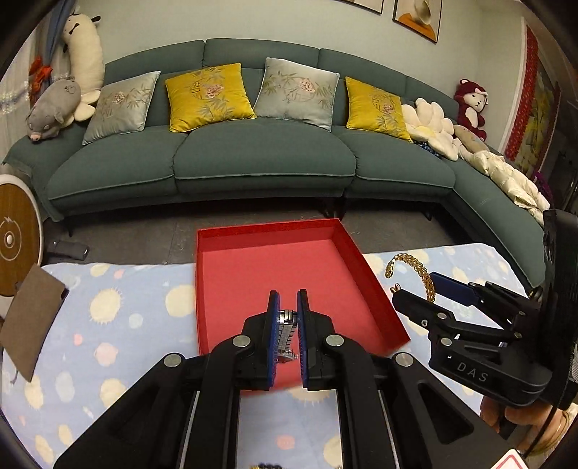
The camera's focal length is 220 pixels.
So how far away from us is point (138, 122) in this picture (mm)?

about 779 millimetres

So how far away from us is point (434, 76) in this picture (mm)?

about 1212 millimetres

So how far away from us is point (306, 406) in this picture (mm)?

about 206 millimetres

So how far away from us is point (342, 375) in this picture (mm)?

about 60 millimetres

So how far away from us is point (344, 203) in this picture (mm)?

about 1039 millimetres

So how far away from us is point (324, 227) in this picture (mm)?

about 389 millimetres

